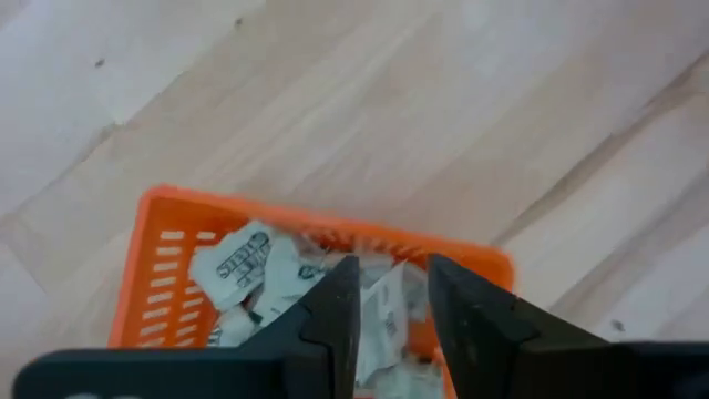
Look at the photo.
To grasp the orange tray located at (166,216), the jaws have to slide left.
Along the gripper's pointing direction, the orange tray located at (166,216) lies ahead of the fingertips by 4.5 centimetres.
